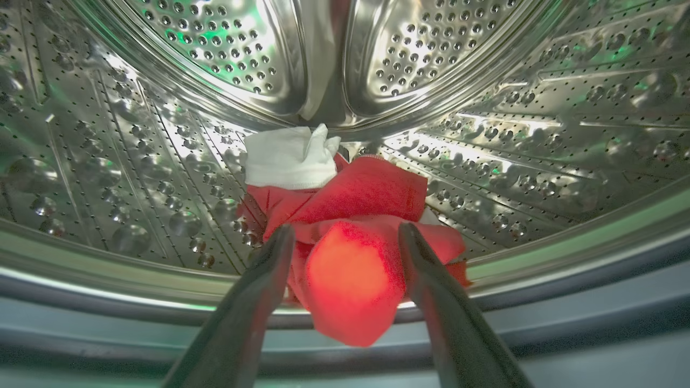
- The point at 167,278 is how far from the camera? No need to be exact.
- about 5 inches
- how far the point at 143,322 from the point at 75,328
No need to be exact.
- about 1 inch
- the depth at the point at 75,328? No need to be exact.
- about 4 inches
